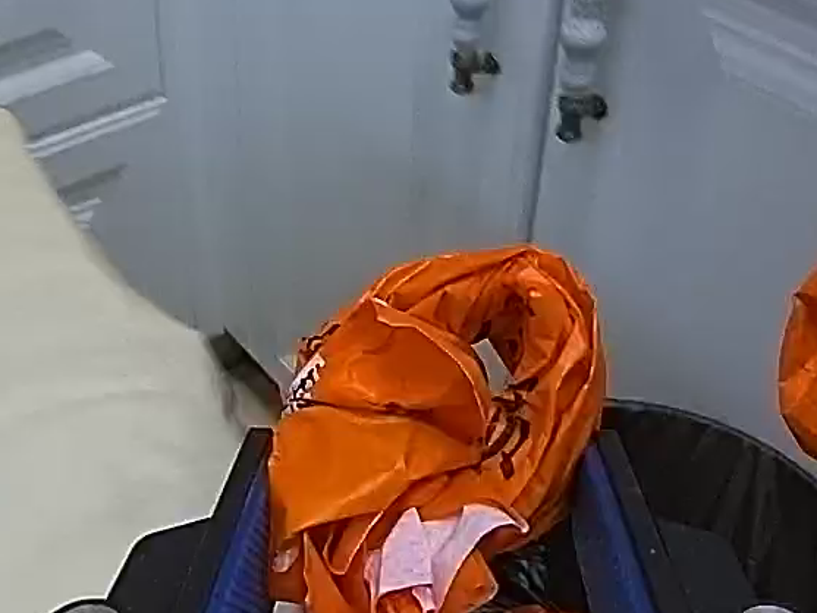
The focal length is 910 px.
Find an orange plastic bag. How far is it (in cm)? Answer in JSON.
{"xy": [404, 475], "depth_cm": 10.3}
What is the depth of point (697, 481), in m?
0.47
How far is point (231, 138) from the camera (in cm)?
80.4
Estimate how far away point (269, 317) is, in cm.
90.0
